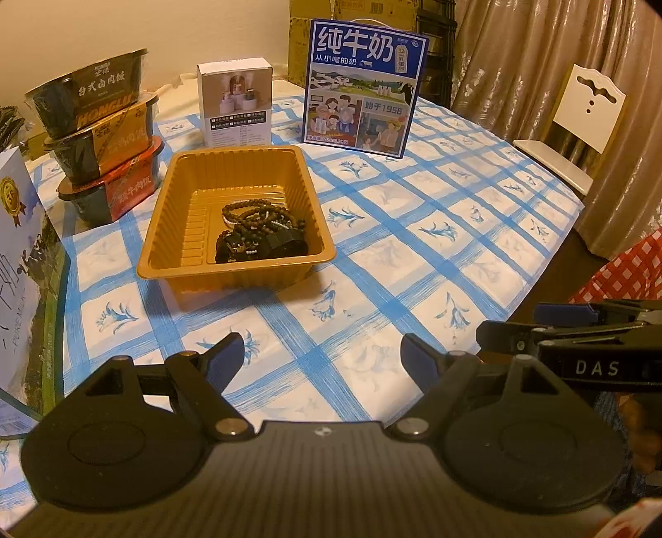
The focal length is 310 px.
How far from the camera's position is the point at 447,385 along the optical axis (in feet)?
0.246

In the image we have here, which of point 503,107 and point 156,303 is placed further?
point 503,107

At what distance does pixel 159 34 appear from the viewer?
0.843 metres

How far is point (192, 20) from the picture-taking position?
0.883m

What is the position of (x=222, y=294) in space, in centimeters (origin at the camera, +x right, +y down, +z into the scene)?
(-11.6, 3.8, 34.8)

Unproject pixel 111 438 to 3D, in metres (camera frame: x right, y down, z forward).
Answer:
(-0.044, 0.037, 0.046)

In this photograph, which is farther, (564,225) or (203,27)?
(203,27)

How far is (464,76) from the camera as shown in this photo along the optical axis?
5.216 feet

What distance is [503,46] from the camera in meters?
1.241

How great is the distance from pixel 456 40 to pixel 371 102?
5.417 feet

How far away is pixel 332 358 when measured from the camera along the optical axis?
0.304 meters

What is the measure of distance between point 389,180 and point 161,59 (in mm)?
1096

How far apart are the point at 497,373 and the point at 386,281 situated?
0.988ft

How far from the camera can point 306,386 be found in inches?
11.04

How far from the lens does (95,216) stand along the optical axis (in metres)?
0.393

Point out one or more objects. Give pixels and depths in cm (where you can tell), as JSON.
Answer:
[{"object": "white chair", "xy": [579, 124]}, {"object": "tall blue milk carton box", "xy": [364, 87], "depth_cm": 54.1}, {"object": "small white product box", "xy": [236, 104], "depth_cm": 50.8}, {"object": "golden-brown ribbed plastic tray", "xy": [174, 232], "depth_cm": 37.4}]

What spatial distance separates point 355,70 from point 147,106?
15.33 inches

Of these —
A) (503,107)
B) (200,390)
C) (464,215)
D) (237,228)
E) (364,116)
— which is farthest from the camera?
(503,107)
